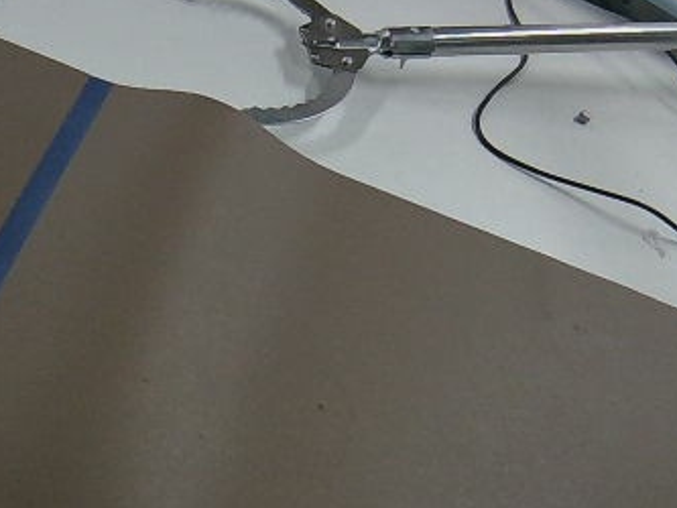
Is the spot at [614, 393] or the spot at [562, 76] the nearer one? The spot at [614, 393]
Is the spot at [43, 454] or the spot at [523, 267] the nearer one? The spot at [43, 454]
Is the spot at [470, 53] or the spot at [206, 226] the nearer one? The spot at [206, 226]
